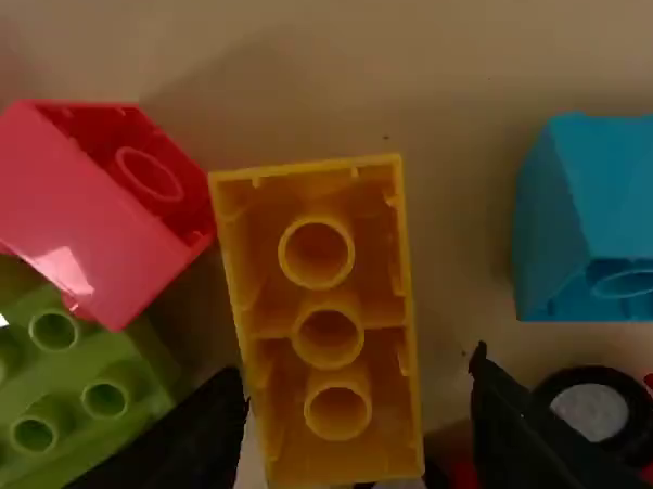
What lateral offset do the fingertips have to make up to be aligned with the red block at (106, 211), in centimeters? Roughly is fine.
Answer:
4 left
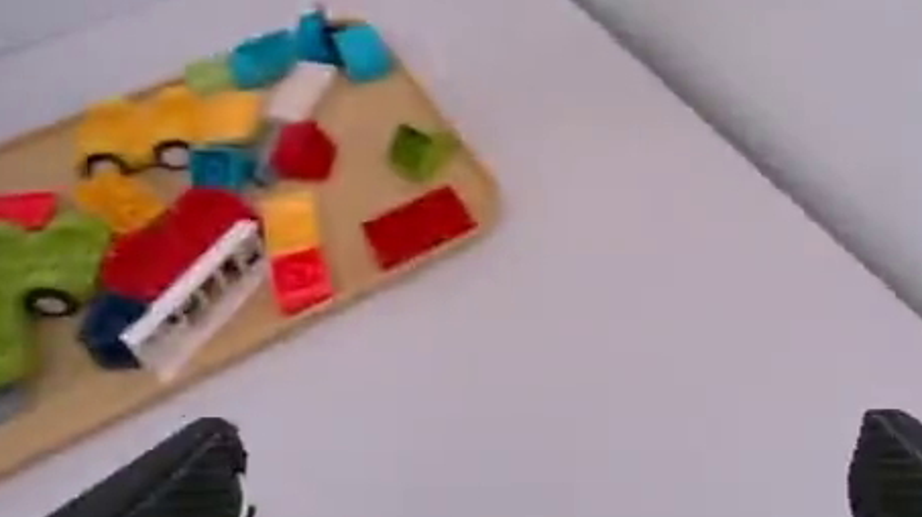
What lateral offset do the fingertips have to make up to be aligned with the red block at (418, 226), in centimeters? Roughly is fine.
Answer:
8 left
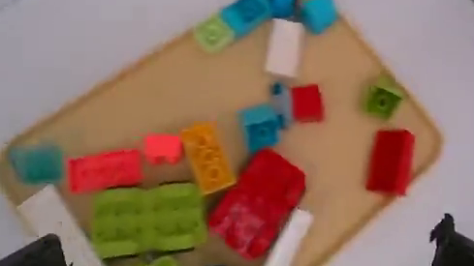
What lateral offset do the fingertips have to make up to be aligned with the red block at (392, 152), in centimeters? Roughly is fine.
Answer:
14 right
